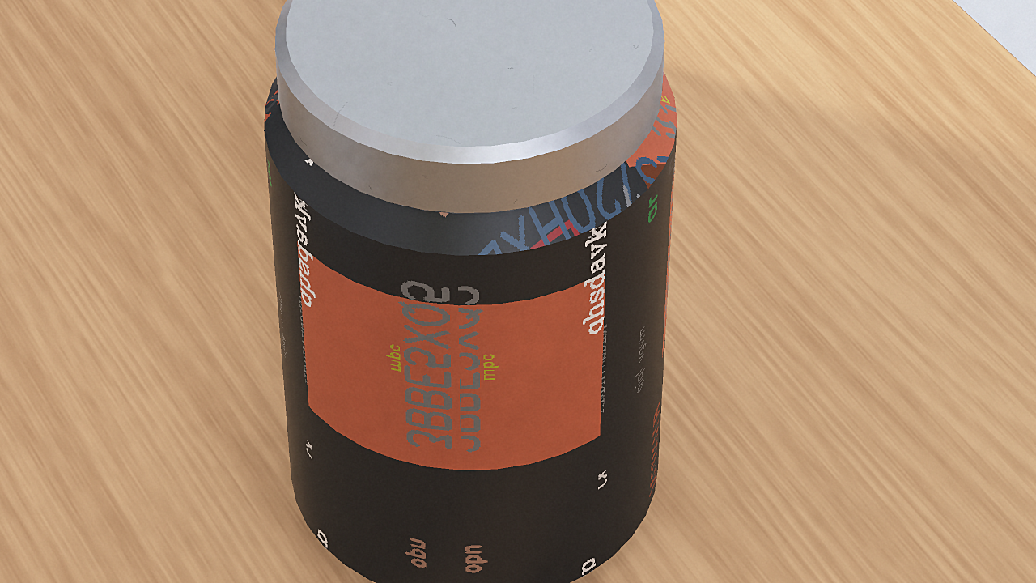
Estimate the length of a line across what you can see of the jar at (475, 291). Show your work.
Real span ≈ 7.1 cm
Endpoints: (277, 291), (667, 291)
Span in pixels = 667 - 277 = 390 px
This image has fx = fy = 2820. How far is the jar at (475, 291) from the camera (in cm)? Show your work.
Depth = focal length × real span / span in pixels = 2820 × 7.1 / 390 = 51.3 cm
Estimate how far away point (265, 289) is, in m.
0.610
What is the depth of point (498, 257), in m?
0.477
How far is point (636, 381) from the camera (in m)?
0.521
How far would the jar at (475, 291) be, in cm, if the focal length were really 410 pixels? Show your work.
Depth = focal length × real span / span in pixels = 410 × 7.1 / 390 = 7.5 cm
